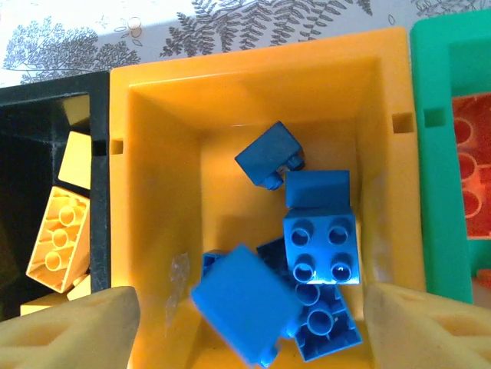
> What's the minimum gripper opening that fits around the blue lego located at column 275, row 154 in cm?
2.2 cm
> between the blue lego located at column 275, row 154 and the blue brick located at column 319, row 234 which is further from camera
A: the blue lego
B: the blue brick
A: the blue lego
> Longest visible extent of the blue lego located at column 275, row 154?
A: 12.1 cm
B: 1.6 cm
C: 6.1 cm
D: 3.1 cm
D: 3.1 cm
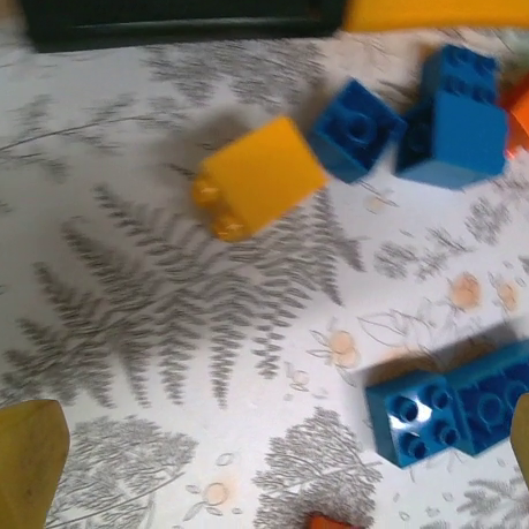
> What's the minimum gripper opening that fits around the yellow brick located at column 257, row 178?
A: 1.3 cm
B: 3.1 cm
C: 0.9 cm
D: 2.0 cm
B: 3.1 cm
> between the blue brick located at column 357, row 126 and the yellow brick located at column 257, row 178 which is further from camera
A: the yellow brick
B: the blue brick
B: the blue brick
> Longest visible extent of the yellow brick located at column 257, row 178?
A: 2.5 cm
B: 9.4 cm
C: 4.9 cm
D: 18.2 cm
C: 4.9 cm
